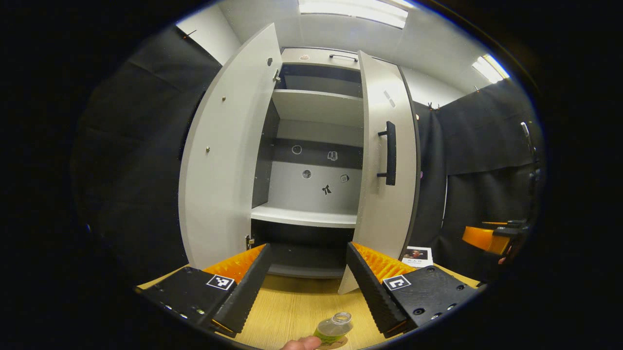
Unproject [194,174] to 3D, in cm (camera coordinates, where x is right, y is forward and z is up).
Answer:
(-14.2, 15.3, 0.4)

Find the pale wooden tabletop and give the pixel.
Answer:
(292,306)

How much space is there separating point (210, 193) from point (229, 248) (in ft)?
0.471

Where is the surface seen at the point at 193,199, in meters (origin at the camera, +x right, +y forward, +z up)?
(-0.145, 0.152, -0.031)

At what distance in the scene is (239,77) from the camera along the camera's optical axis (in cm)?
20.2

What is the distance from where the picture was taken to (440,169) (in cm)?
82.6

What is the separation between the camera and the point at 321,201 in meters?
0.647

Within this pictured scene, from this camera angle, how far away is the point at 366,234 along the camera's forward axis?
1.040 ft

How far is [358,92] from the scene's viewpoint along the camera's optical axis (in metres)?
0.575

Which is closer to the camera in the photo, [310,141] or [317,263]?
[317,263]

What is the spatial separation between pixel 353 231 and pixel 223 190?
0.590 metres

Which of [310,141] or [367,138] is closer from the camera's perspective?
[367,138]

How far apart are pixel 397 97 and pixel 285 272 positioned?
2.292ft

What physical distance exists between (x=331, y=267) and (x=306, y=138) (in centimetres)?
57.5

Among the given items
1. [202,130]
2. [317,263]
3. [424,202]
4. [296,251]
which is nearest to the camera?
[202,130]

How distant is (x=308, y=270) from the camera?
40.8 cm

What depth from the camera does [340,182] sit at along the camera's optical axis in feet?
2.138

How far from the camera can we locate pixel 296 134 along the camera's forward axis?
2.108ft
